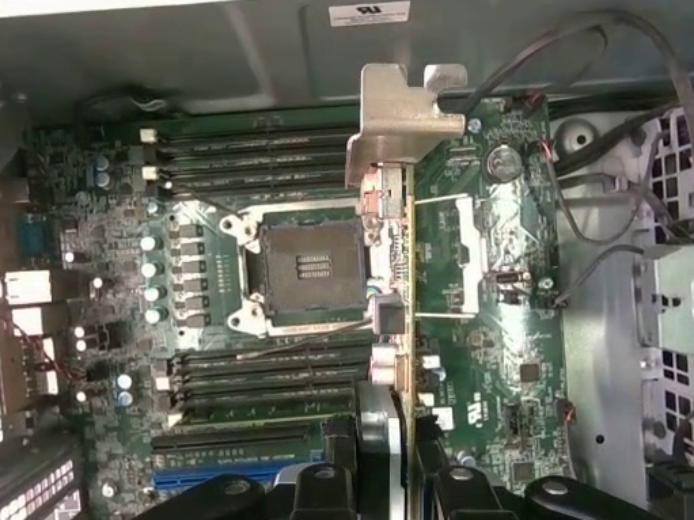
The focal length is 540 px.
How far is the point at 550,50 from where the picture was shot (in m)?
0.25

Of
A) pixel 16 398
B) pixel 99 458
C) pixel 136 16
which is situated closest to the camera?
pixel 136 16

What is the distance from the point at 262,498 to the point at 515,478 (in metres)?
0.26

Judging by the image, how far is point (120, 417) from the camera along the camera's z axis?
309mm

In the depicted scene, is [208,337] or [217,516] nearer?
[217,516]

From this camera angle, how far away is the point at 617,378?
0.33 m

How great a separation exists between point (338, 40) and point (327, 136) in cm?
8.5

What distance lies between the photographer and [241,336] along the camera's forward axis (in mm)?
308

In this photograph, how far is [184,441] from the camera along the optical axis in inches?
11.92

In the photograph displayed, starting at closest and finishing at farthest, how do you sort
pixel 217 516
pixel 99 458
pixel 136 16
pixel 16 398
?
1. pixel 217 516
2. pixel 136 16
3. pixel 16 398
4. pixel 99 458

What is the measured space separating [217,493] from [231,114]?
9.91 inches

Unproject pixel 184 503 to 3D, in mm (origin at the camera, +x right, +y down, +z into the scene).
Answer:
(-29, 43, 93)

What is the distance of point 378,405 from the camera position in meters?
0.14

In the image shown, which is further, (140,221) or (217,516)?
(140,221)

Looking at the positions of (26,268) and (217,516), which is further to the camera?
(26,268)

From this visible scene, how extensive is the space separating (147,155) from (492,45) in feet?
0.61

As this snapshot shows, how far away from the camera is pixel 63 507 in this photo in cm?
28.3

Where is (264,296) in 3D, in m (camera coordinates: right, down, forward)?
(-0.047, 0.021, 0.307)

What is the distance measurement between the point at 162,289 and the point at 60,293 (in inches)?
2.07

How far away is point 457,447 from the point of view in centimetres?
31.0

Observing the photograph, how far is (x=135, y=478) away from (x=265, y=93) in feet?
0.76

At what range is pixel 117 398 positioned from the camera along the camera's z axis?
0.31 metres

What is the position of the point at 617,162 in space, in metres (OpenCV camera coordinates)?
(0.168, -0.061, 0.330)
